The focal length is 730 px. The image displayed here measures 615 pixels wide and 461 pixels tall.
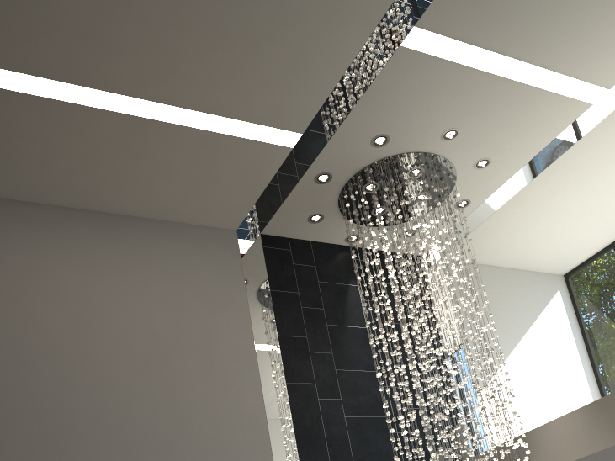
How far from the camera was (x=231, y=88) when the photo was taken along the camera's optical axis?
664cm

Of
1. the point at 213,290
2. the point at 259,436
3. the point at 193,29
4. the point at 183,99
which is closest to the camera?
the point at 193,29

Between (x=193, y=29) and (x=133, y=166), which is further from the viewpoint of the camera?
(x=133, y=166)

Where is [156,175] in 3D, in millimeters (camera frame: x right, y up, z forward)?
(-1463, 508, 7382)

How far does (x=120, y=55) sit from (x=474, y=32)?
287 centimetres

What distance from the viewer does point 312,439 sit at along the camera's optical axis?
7.34 meters

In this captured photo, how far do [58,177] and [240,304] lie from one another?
2.18 metres

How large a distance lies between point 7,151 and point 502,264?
650 cm

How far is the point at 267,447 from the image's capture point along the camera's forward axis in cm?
704

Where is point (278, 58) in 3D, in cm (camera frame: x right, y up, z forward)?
(-25, 134, 646)

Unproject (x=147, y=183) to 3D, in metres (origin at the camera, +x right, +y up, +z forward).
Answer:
(-1.57, 0.44, 7.46)

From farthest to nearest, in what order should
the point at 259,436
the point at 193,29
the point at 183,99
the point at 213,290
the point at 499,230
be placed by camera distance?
the point at 499,230 → the point at 213,290 → the point at 259,436 → the point at 183,99 → the point at 193,29

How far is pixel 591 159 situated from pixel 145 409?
553 cm

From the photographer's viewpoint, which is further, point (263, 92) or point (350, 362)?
point (350, 362)

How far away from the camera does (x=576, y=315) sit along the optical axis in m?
10.6

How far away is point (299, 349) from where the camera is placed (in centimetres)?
791

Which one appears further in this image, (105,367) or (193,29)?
(105,367)

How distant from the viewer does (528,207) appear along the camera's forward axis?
359 inches

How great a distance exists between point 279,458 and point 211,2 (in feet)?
13.3

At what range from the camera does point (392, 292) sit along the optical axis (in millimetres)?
8229

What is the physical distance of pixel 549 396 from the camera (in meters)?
9.41

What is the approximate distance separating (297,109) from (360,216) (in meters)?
1.98

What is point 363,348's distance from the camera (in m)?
8.35
